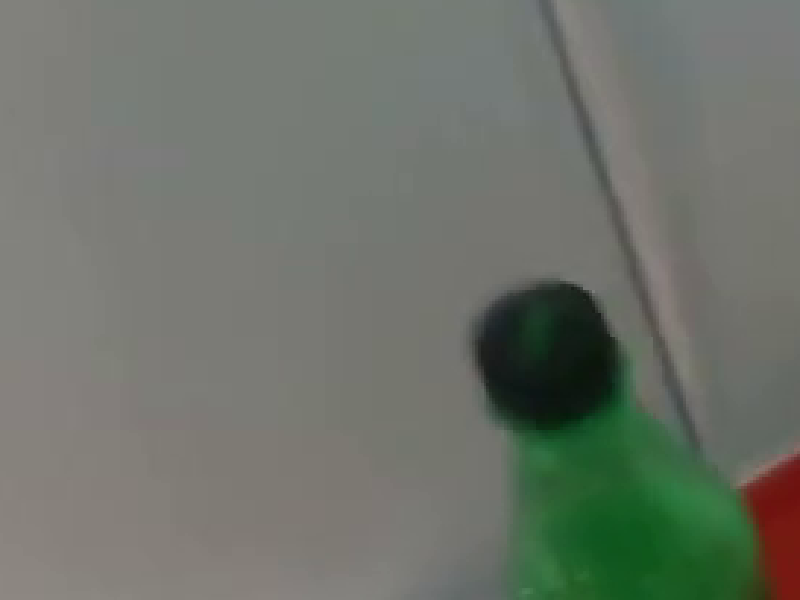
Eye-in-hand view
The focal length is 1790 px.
[request] Do you know how wide the black cap is (cm)? Just the number.
[reply] 2.8
[request] What distance is the black cap from the camera at (cm)? Just the number.
[reply] 35.6
